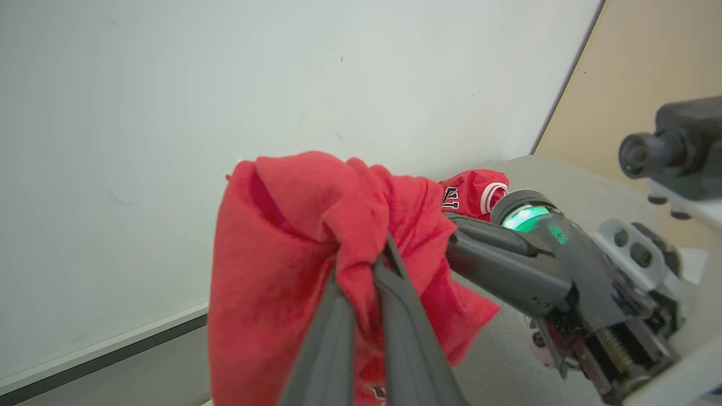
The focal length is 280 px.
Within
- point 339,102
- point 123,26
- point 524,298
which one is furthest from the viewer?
point 339,102

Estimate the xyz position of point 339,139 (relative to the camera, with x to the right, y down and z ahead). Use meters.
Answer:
(-0.049, -0.183, 0.660)

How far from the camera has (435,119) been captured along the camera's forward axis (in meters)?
0.85

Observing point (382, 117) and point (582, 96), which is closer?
point (382, 117)

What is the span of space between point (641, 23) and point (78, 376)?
2.03 metres

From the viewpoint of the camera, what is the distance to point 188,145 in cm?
46.1

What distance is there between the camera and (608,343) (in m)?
0.10

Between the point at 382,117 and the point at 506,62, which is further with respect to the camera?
the point at 506,62

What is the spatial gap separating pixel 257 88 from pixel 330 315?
1.698ft

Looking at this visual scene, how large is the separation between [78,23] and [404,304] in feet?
1.64

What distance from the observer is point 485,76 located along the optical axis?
895 mm

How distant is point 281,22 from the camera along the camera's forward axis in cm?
45.6

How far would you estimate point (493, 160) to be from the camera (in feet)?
4.16

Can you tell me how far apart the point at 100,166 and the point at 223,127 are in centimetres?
19.0

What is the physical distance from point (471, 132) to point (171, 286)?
1.04 m

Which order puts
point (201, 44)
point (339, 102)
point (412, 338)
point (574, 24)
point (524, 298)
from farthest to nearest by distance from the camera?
point (574, 24) > point (339, 102) > point (201, 44) > point (524, 298) > point (412, 338)

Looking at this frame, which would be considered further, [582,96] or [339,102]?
[582,96]

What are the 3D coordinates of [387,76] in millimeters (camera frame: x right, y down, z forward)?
(66, -334, 654)

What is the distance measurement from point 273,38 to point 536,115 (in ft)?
4.26

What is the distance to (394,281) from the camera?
7.9 centimetres

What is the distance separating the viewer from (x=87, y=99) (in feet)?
1.15

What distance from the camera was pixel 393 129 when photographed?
0.76 metres

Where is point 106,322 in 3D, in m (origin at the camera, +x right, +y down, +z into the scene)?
(-0.494, 0.211, 0.517)
